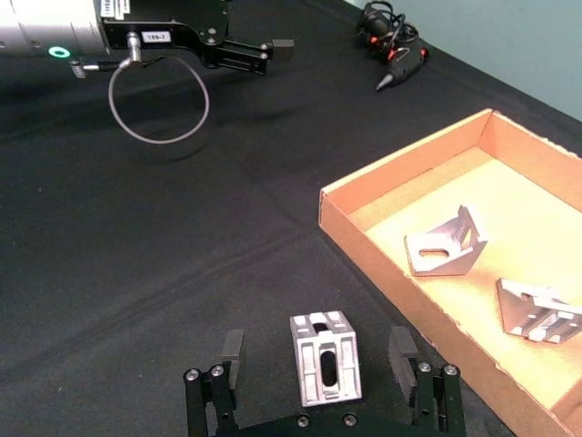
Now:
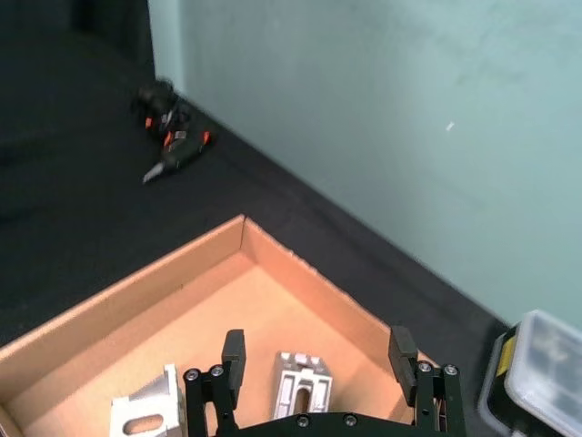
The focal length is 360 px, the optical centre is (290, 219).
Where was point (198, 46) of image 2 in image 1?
out of view
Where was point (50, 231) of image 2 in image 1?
[314, 124]
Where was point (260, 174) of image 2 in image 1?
[478, 86]
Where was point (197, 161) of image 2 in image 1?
[416, 75]
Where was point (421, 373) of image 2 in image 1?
on the gripper
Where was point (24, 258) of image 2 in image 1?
[303, 141]
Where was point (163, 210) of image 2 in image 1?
[397, 113]
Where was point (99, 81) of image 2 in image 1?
[312, 15]
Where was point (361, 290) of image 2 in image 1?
out of view
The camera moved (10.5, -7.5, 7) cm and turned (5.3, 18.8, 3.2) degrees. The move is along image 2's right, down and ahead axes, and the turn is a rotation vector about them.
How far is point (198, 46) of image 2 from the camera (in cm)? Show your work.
In image 1: out of view, so can't triangulate
Depth by eye ≈ 90.7 cm
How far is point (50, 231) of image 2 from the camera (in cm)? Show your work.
In image 1: (314, 124)
Lens distortion: small
Without the rotation = (314, 124) rotated by (-5.3, -18.8, -3.2) degrees = (190, 159)
Disparity in x = 190 - 50 = 140 px
Pixels from centre = 190 - 290 = -100 px
Depth = (focal length · move right - pixels from centre · move ahead) / disparity = (360 · 10.5 - (-100) · 7) / 140 = (3780 - (-700)) / 140 = 4480 / 140 = 32.0 cm
